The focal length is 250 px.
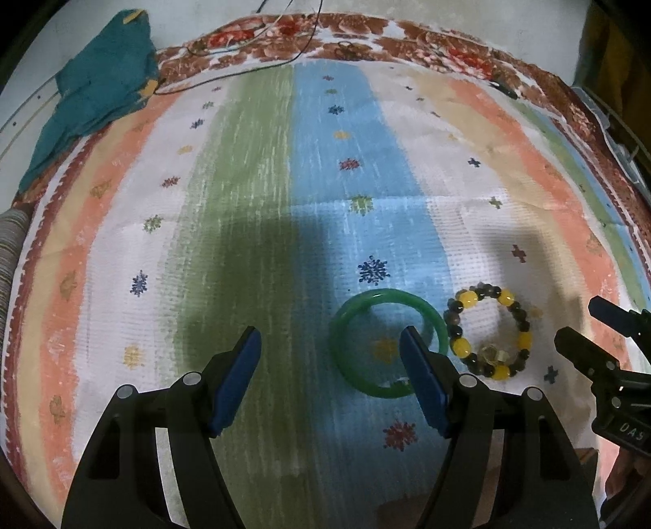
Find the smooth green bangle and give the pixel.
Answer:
(350, 326)

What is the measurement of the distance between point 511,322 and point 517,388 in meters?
0.052

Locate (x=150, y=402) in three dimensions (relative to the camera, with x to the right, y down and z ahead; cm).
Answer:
(-6.2, 4.6, 6.0)

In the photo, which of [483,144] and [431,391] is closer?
[431,391]

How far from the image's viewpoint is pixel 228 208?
7.74 inches

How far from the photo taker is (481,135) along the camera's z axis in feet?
0.894

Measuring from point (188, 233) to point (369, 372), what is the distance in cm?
17.4

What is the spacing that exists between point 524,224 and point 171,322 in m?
0.327

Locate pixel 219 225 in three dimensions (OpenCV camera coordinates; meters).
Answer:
(-0.090, -0.035, 0.188)

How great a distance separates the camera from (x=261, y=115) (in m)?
0.266

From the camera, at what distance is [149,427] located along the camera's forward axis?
5.5 centimetres

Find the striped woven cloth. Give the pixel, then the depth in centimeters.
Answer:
[252, 171], 21.8 centimeters

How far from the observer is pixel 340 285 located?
17.0cm

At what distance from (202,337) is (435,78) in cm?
58.4

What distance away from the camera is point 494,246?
0.604ft

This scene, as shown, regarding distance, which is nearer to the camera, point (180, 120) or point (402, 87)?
point (180, 120)

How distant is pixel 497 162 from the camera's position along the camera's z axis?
0.244 metres

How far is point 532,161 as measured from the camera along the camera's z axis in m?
0.260

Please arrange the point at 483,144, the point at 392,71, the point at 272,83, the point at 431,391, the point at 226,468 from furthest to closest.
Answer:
the point at 392,71 → the point at 272,83 → the point at 483,144 → the point at 226,468 → the point at 431,391
